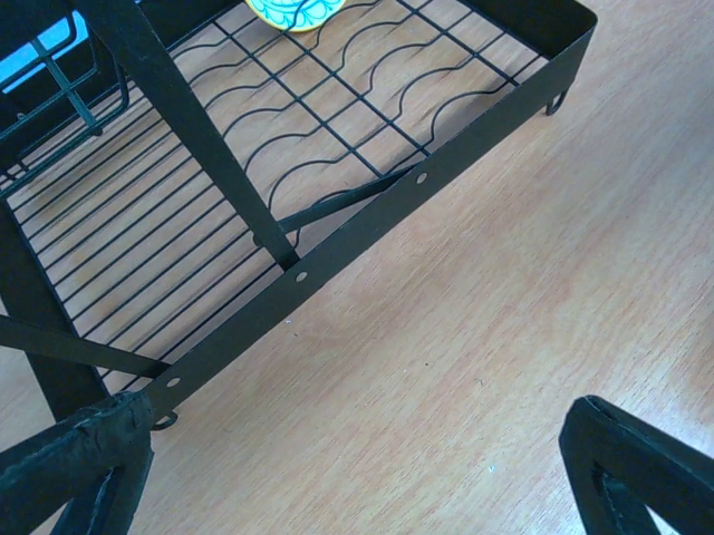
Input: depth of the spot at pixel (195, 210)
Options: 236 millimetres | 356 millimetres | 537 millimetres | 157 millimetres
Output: 356 millimetres
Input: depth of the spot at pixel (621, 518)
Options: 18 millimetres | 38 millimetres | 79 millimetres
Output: 79 millimetres
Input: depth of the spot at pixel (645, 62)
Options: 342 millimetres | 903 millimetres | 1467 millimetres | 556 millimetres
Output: 342 millimetres
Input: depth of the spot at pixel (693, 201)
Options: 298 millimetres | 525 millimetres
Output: 298 millimetres
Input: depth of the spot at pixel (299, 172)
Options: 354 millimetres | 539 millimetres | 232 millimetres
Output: 354 millimetres
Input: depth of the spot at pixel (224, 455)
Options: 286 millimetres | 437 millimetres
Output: 286 millimetres
